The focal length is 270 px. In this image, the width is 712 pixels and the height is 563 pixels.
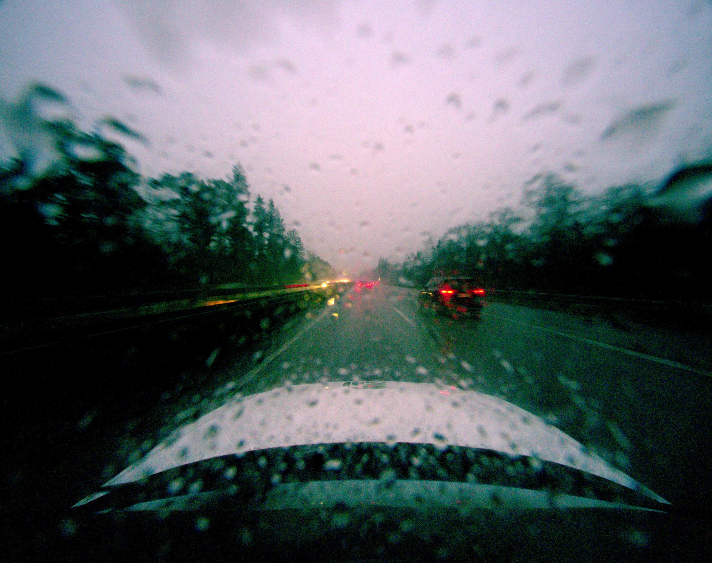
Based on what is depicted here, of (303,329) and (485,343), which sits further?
(485,343)

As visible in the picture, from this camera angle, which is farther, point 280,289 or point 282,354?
point 280,289

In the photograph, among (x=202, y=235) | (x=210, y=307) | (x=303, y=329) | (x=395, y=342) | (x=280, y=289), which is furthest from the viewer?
(x=202, y=235)

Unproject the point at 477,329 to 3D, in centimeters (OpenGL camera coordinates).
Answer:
(403, -170, -921)

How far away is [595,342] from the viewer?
6391 millimetres

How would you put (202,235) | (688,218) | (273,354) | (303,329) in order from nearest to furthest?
(273,354), (303,329), (688,218), (202,235)

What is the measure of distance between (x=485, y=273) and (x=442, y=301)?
5.60 ft

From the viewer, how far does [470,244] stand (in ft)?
30.2

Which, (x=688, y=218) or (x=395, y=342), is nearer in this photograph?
(x=395, y=342)

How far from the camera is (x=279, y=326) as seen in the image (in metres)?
8.93

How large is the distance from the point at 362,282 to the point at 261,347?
2350 cm

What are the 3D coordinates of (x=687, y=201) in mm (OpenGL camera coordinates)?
(19389, 4576, -15839)

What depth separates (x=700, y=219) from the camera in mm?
15635

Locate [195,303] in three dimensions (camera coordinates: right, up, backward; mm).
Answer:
(-4110, -585, -6601)

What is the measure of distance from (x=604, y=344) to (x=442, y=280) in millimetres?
4531

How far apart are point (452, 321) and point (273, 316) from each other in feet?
22.2

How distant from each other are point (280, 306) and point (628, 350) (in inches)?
485

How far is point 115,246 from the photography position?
119 feet

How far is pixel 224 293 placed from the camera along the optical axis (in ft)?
25.4

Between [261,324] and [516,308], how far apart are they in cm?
720

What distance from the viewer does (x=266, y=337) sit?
741cm

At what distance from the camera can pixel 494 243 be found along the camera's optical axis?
911cm

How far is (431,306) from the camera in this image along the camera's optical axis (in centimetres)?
958
